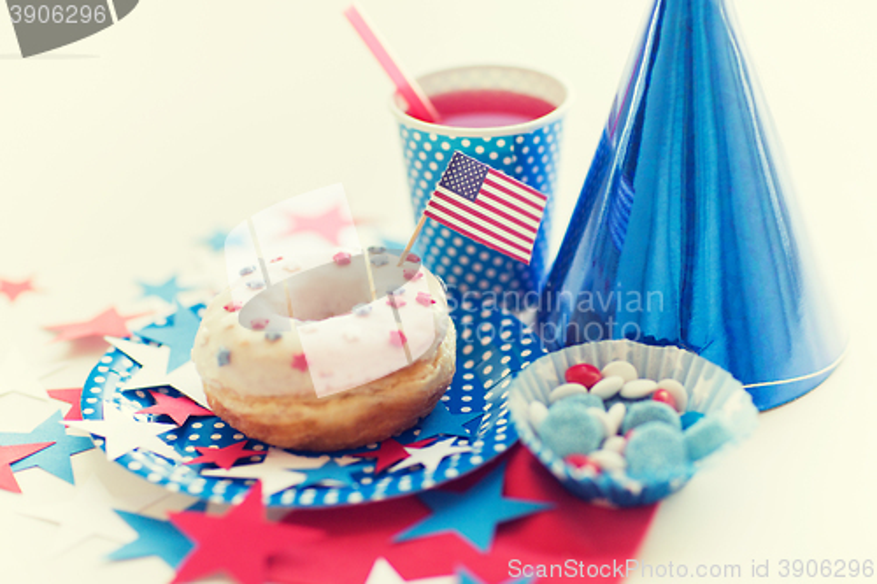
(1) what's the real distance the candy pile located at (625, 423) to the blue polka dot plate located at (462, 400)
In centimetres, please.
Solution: 7.6 centimetres.
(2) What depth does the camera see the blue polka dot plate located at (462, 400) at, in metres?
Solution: 0.471 metres.
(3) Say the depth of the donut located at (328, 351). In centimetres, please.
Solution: 42.8 centimetres.
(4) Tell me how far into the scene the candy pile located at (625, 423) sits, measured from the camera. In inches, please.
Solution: 16.5 inches.
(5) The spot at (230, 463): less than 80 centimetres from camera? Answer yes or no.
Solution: Yes.
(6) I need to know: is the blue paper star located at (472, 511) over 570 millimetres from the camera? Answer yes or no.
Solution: No.
